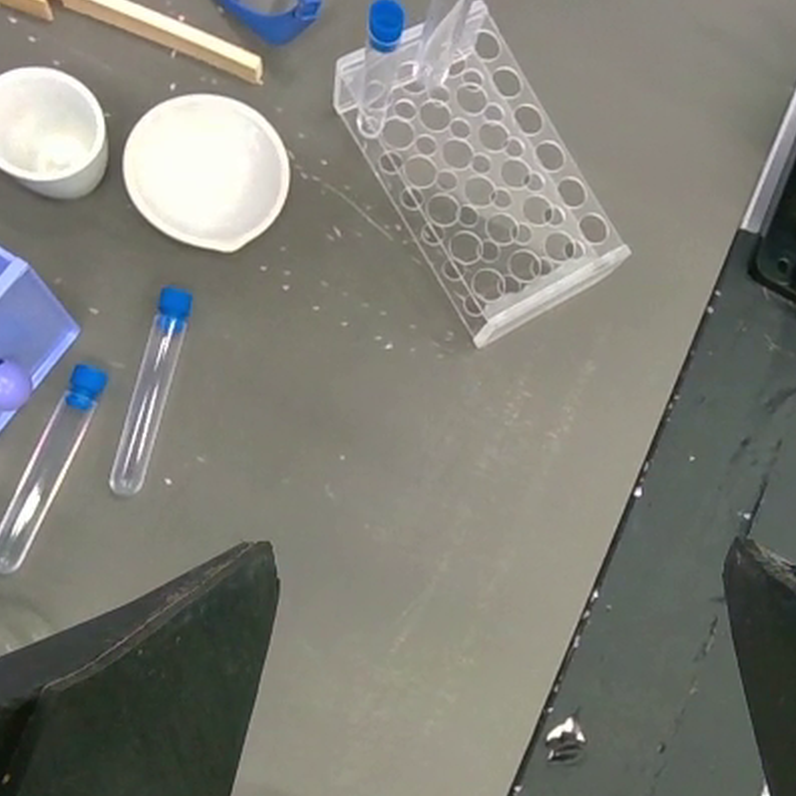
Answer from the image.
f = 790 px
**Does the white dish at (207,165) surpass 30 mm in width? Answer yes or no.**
yes

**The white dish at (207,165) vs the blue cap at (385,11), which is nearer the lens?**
the blue cap

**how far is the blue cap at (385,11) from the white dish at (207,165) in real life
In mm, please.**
103 mm

